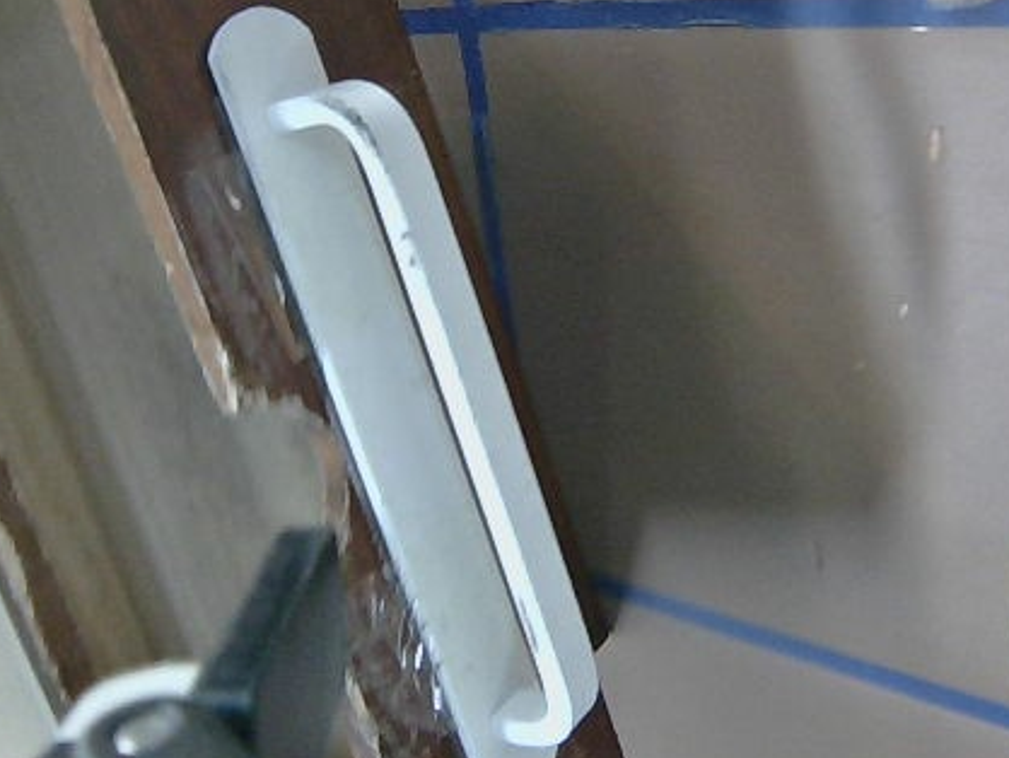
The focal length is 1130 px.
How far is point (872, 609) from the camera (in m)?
0.41
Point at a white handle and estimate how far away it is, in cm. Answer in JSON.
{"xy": [334, 155], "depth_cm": 25.0}
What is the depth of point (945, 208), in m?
0.34
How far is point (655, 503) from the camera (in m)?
0.45
